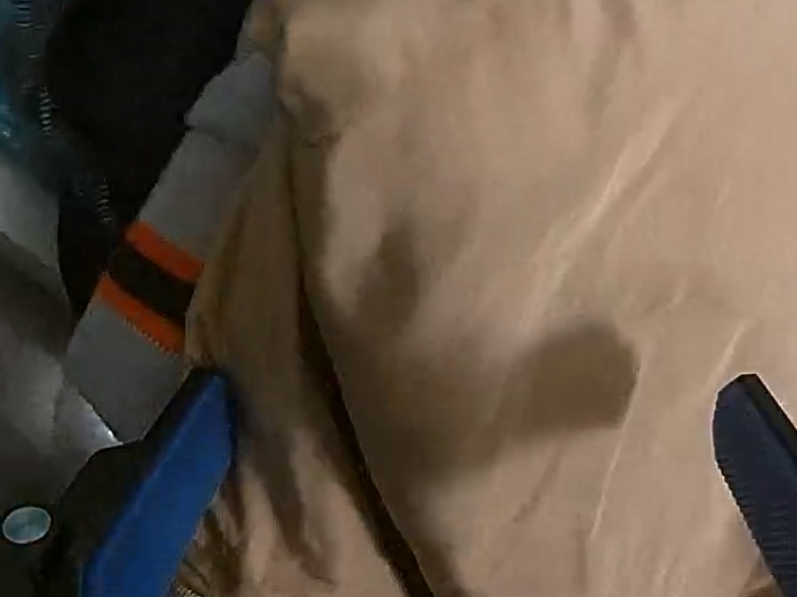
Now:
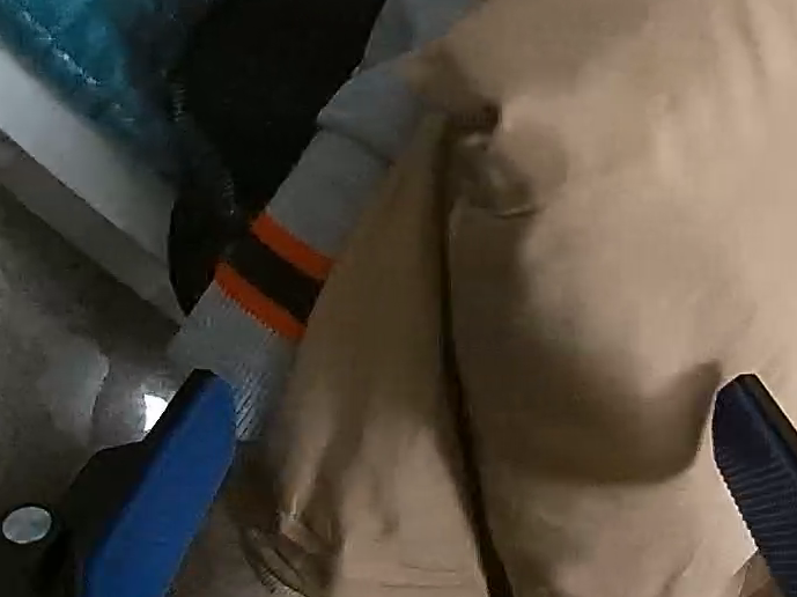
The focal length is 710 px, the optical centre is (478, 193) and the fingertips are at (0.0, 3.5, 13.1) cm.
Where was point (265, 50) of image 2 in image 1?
[125, 52]
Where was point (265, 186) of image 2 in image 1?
[138, 191]
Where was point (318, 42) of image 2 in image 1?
[184, 40]
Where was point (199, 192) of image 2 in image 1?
[77, 202]
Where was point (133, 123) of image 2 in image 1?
[10, 135]
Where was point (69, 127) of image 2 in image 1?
out of view
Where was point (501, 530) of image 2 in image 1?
[406, 526]
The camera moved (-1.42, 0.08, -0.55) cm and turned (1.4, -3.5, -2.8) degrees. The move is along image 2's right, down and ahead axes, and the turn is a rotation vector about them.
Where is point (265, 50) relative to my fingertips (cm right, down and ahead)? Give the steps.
In image 1: (125, 52)
Lens distortion: too large to triangulate
Depth by eye ≈ 11.2 cm
Right of the camera ≈ -3.5 cm
Down from the camera ≈ -2.4 cm
Offset = (right, down, depth) − fingertips = (-3.5, -2.4, 11.2) − (0.0, 3.5, 13.1) = (-3.5, -5.9, -1.9) cm
Would closing now pinch that exact spot? no
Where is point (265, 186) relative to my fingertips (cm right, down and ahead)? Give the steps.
In image 1: (138, 191)
Lens distortion: too large to triangulate
Depth by eye ≈ 11.7 cm
Right of the camera = (x − centre x) × depth / focal length = (265 − 478) × 11.7 / 710 = -3.5 cm
Down from the camera = (y − centre y) × depth / focal length = (186 − 193) × 11.7 / 710 = -0.1 cm
Offset = (right, down, depth) − fingertips = (-3.5, -0.1, 11.7) − (0.0, 3.5, 13.1) = (-3.5, -3.6, -1.4) cm
Would closing now pinch that exact spot? no
